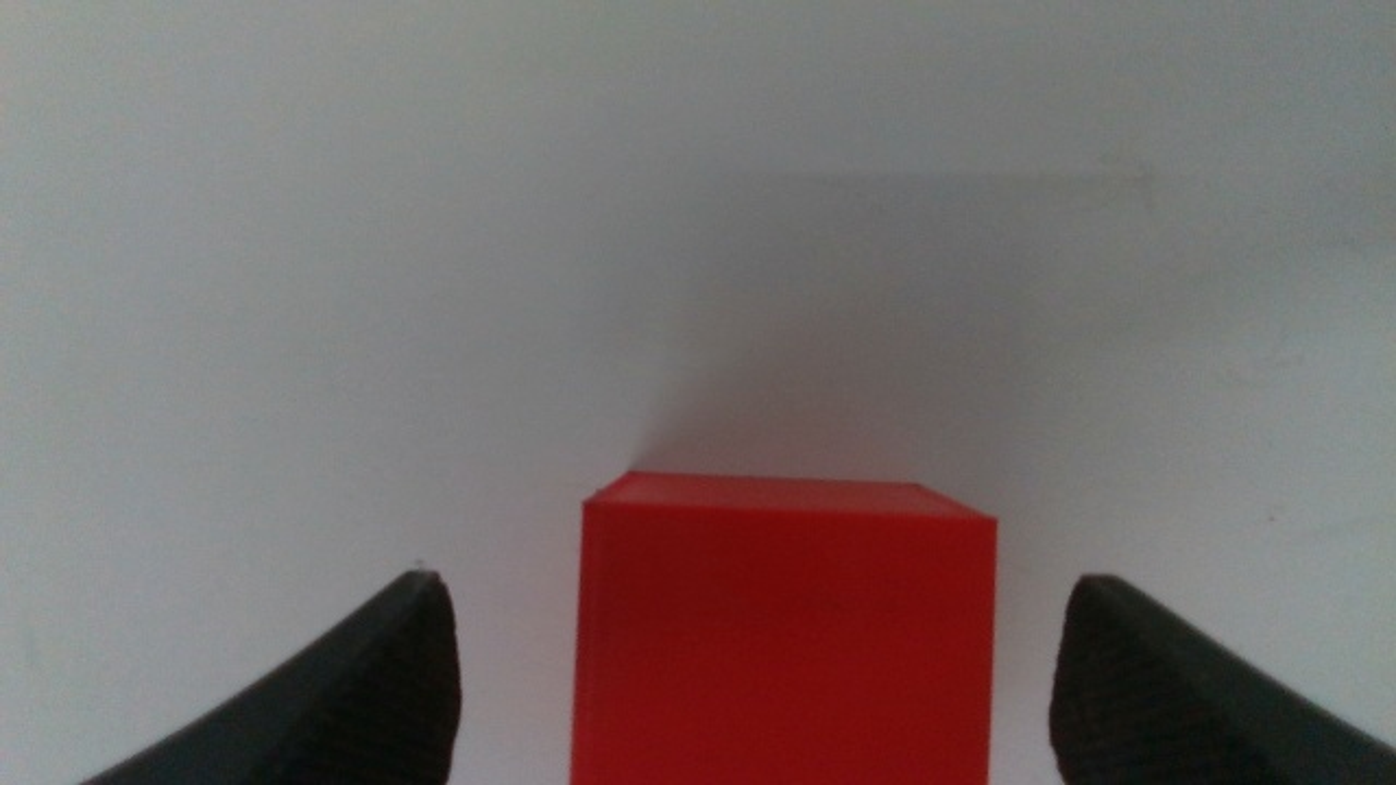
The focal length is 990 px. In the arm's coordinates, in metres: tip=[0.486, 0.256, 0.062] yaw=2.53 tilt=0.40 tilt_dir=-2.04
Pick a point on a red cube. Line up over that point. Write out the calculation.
Red cube: at (788, 620)
Spot straight below the gripper: (753, 649)
Gap right in the image ~ 0.004 m
Gap up in the image ~ 0.004 m
Image right, in the arm's axes = (cos(yaw), sin(yaw)) = (cos(2.53), sin(2.53)) = (-0.819, 0.574)
Image up, in the arm's axes = (-sin(yaw), cos(yaw)) = (-0.574, -0.819)
Move = gap right * image right + gap up * image up = 0.004 * (-0.819, 0.574) + 0.004 * (-0.574, -0.819) = (-0.006, -0.001) m
Goal = tip + move = (0.486, 0.256) + (-0.006, -0.001) = (0.480, 0.255) m
Length of the move = sqrt((-0.006)**2 + (-0.001)**2) = 0.006 m
Lined up already (within 0.02 m)? 0.006 < 0.02, so yes
